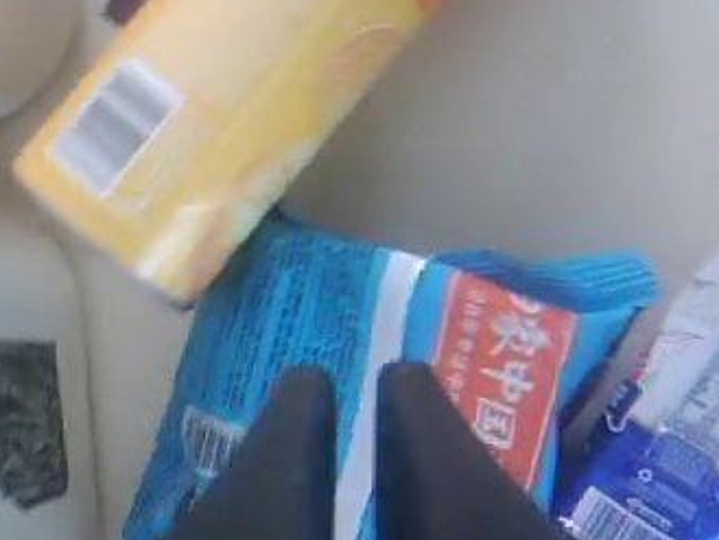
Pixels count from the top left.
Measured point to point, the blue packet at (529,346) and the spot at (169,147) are 113 millimetres apart.
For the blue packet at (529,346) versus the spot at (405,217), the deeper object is the spot at (405,217).
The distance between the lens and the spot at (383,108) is 372 millimetres.
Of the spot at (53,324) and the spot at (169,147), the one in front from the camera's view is the spot at (169,147).
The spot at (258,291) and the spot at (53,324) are 88 millimetres apart.
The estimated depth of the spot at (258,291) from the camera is 326 millimetres.
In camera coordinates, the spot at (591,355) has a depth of 306 millimetres.
